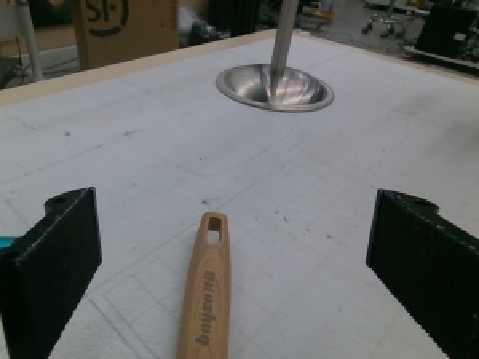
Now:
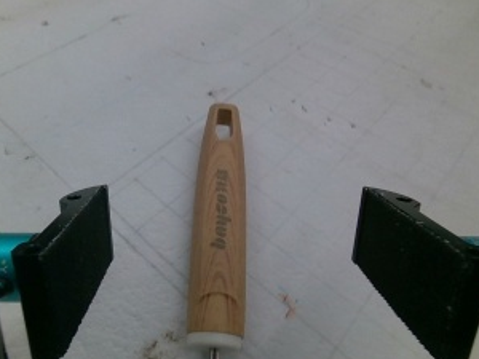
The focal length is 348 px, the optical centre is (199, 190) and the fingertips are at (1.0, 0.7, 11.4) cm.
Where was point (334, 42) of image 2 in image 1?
[313, 162]
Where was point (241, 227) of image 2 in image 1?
[225, 326]
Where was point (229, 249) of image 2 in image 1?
[212, 346]
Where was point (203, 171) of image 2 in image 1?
[193, 271]
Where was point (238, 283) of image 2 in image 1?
out of view
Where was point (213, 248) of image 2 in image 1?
[197, 343]
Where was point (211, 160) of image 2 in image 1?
[201, 262]
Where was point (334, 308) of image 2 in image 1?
out of view
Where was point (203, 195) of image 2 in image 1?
[192, 293]
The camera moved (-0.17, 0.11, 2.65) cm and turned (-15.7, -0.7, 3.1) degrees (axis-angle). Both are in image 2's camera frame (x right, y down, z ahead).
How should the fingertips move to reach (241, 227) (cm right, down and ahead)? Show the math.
Same point in image 1: (225, 326)
Lens distortion: small
Without the rotation = (225, 326) rotated by (15.7, 0.7, -3.1) degrees = (232, 223)
Disparity in x = 232 − 241 = -9 px, too small to triangulate
Depth by eye ≈ 15.2 cm
Right of the camera = (x − centre x) × depth / focal length = (241 − 199) × 15.2 / 348 = 1.8 cm
Down from the camera = (y − centre y) × depth / focal length = (227 − 190) × 15.2 / 348 = 1.6 cm
From the fingertips = (right, down, depth) − fingertips = (1.8, 1.6, 15.2) − (1.0, 0.7, 11.4) = (0.8, 0.9, 3.8) cm
Would the fingertips close on that exact spot? no
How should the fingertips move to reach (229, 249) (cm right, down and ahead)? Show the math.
Same point in image 1: (212, 346)
Lens distortion: small
Without the rotation = (212, 346) rotated by (15.7, 0.7, -3.1) degrees = (220, 241)
Disparity in x = 220 − 229 = -9 px, too small to triangulate
Depth by eye ≈ 14.1 cm
Right of the camera = (x − centre x) × depth / focal length = (229 − 199) × 14.1 / 348 = 1.2 cm
Down from the camera = (y − centre y) × depth / focal length = (249 − 190) × 14.1 / 348 = 2.4 cm
From the fingertips = (right, down, depth) − fingertips = (1.2, 2.4, 14.1) − (1.0, 0.7, 11.4) = (0.2, 1.7, 2.7) cm
Would the fingertips close on that exact spot? no
